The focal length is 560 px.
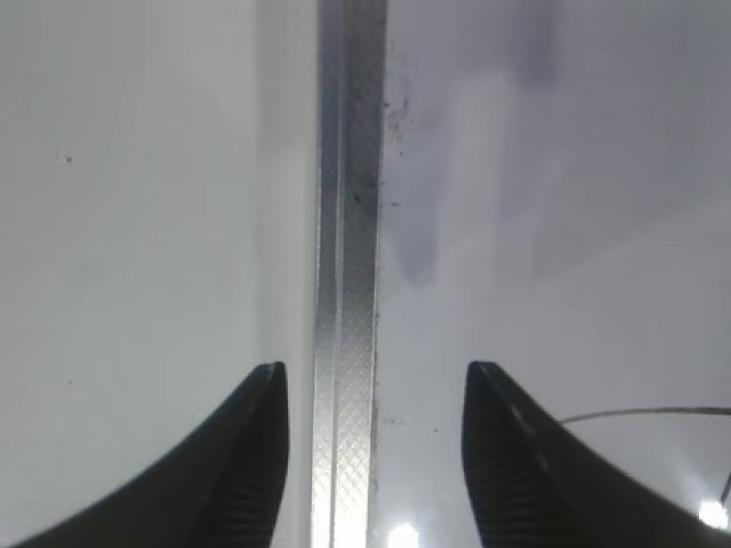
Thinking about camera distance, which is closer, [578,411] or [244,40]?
[244,40]

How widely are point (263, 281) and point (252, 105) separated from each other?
0.154ft

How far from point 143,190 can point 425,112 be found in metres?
0.077

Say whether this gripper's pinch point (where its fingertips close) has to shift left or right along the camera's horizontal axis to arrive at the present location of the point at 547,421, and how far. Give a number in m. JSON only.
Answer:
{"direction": "right", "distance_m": 0.027}

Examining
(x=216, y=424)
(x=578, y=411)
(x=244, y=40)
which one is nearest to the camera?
(x=216, y=424)

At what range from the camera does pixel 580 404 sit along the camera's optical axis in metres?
0.166

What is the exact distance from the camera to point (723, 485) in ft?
0.574

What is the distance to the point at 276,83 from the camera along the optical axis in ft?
0.479

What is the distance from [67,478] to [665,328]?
0.176m

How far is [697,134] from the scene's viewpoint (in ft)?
0.508

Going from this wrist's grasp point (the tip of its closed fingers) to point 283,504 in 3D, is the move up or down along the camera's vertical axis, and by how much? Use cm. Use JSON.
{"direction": "down", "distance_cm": 4.2}

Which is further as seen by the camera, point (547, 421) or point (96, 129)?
point (96, 129)

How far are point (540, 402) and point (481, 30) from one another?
10.5cm

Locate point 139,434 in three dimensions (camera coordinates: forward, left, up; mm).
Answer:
(160, 64, -51)

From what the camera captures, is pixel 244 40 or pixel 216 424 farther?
pixel 244 40

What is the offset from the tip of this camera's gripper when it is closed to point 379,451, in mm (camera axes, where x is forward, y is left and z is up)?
(43, -2, -25)

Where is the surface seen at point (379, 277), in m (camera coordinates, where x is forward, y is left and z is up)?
(0.154, -0.004, -0.006)

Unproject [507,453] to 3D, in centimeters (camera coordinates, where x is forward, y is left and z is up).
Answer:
(8.9, -2.2, -3.1)

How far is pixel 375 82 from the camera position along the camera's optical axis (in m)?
0.145

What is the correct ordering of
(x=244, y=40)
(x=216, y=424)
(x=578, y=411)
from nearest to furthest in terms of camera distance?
1. (x=216, y=424)
2. (x=244, y=40)
3. (x=578, y=411)

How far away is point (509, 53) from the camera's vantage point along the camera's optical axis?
0.147 m

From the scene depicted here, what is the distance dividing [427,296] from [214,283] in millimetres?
59

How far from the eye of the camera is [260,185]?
0.150 meters

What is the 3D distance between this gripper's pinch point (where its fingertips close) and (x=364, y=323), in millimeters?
38

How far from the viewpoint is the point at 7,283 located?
0.149m

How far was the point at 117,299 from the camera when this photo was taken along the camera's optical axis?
0.501 ft

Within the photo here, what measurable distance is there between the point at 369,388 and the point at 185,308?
5.6 cm
